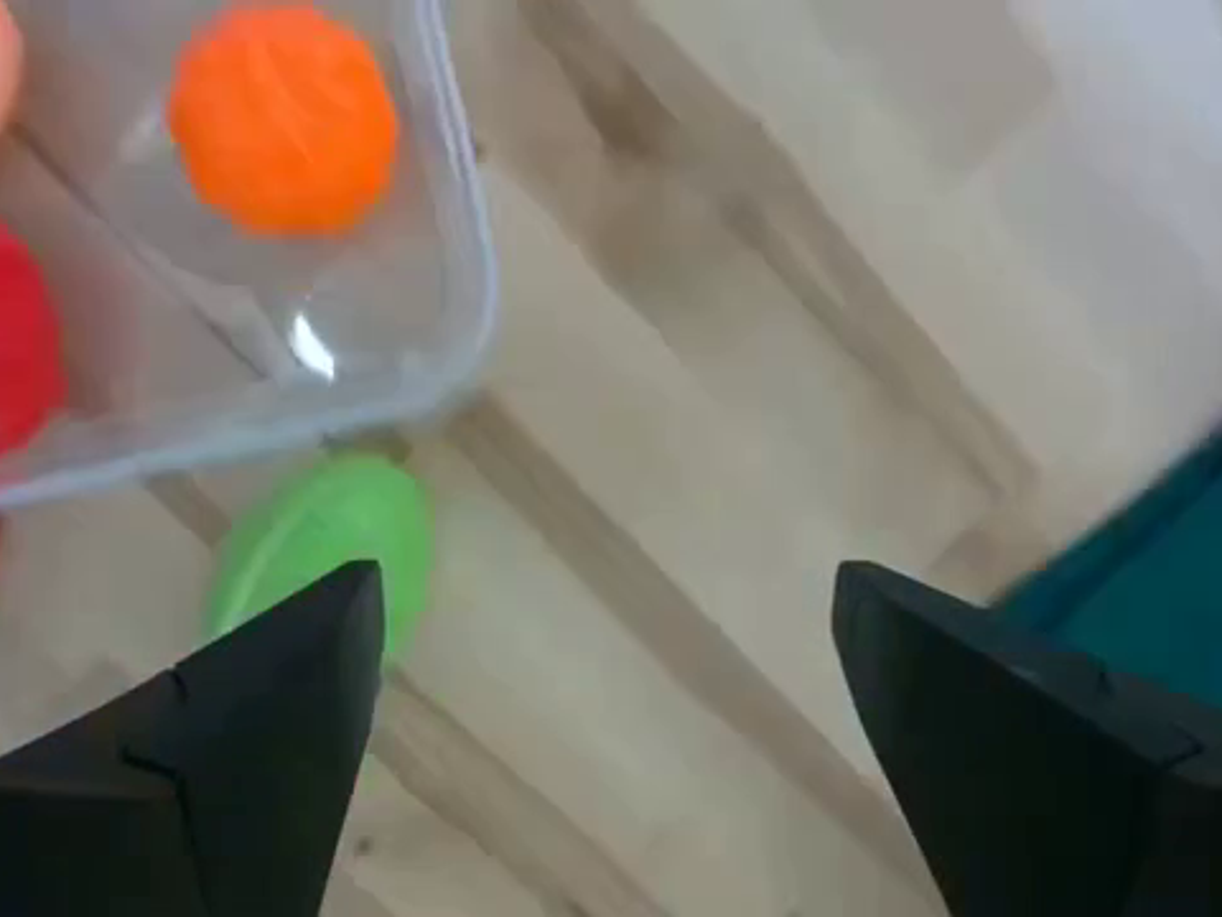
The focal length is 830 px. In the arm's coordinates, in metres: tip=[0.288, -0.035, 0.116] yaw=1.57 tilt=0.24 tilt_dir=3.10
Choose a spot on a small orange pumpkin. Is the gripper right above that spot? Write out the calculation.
Small orange pumpkin: at (283, 123)
Spot straight below the gripper: (585, 468)
Error right in the picture ≈ -0.068 m
Error up in the picture ≈ 0.082 m
Picture right, in the arm's axes = (cos(yaw), sin(yaw)) = (cos(1.57), sin(1.57)) = (0.001, 1.000)
Picture up, in the arm's axes = (-sin(yaw), cos(yaw)) = (-1.000, 0.001)
Move = error right × picture right + error up × picture up = -0.068 × (0.001, 1.000) + 0.082 × (-1.000, 0.001) = (-0.082, -0.068) m
Goal = tip + move = (0.288, -0.035) + (-0.082, -0.068) = (0.206, -0.103) m
Distance to move = √((-0.082)² + (-0.068)²) = 0.107 m
Lined up (within 0.02 m)? 0.107 ≥ 0.02, so no
